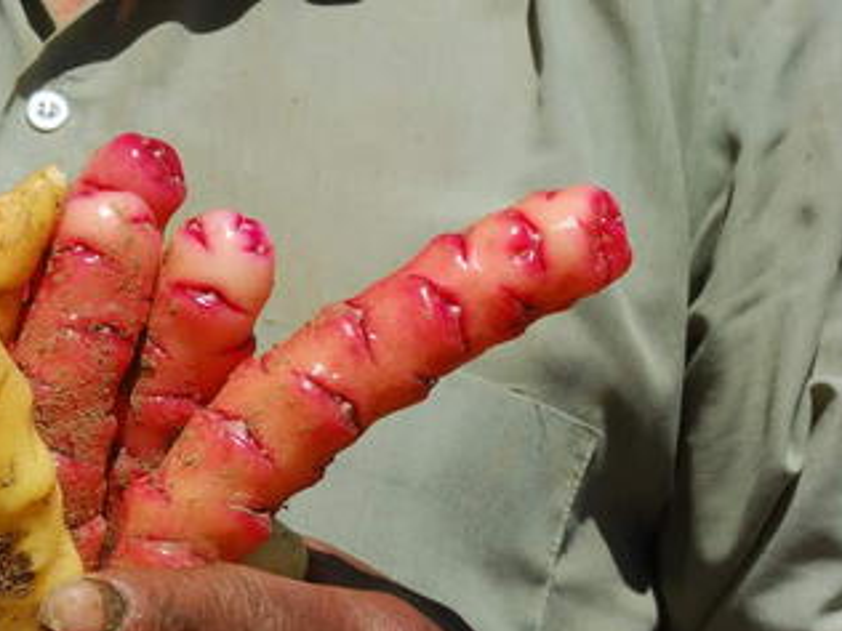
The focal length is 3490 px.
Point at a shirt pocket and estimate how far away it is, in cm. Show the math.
Pixel: (462, 501)
Edge pixels: (294, 499), (574, 509)
Size in the image = √((574 - 294)² + (509 - 499)²) = 280 px
Real size ≈ 7.5 cm
Depth = focal length × real size / size in the image = 3490 × 7.5 / 280 = 93.5 cm
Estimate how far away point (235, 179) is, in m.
0.952
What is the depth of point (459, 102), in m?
0.959
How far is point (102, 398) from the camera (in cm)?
83.0
